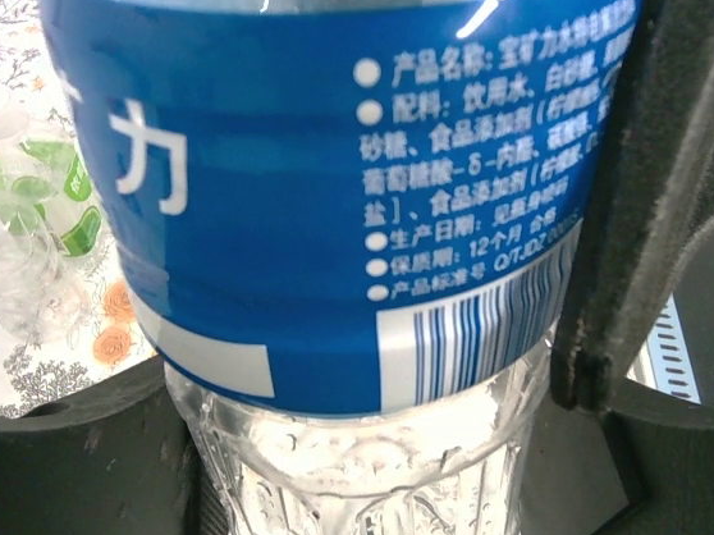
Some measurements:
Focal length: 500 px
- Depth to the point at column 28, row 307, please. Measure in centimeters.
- 36.0 cm
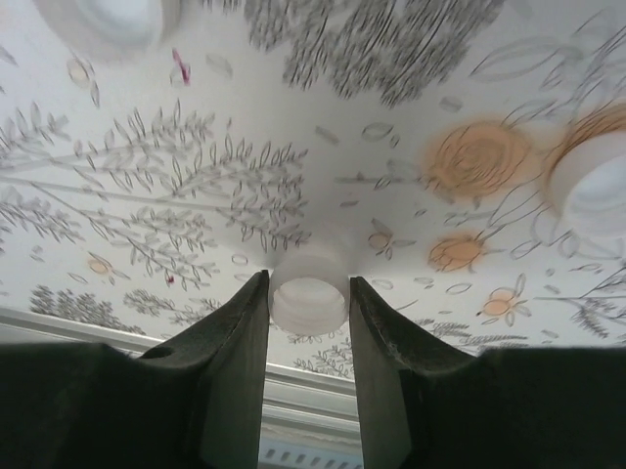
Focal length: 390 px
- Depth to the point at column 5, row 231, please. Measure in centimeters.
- 15.3 cm
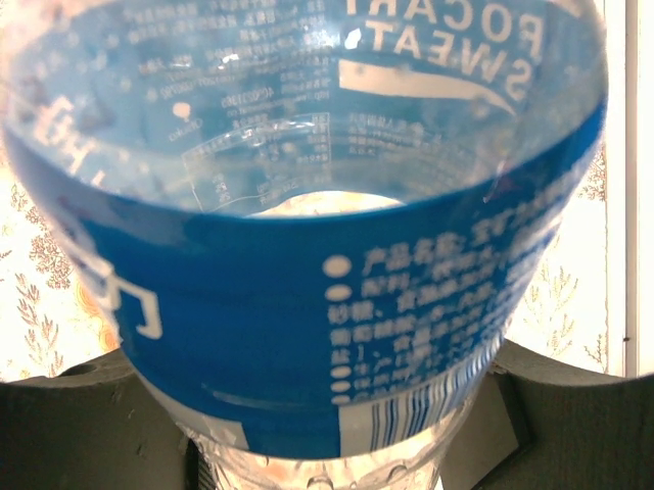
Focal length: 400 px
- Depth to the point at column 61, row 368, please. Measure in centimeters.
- 34.4 cm
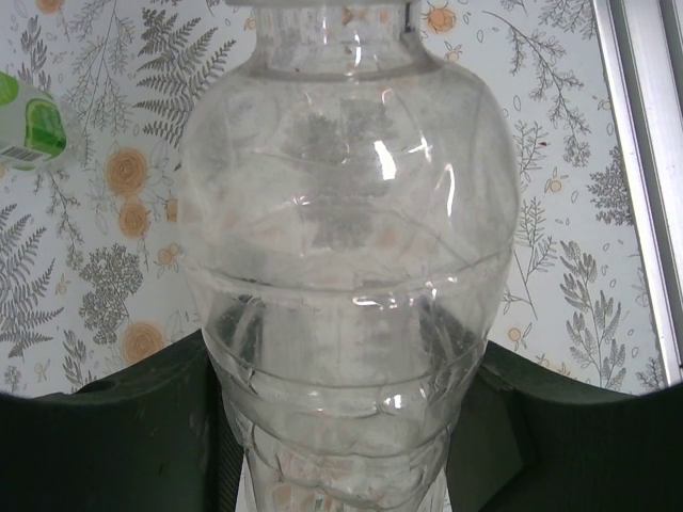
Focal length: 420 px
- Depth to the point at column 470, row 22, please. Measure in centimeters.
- 30.0 cm
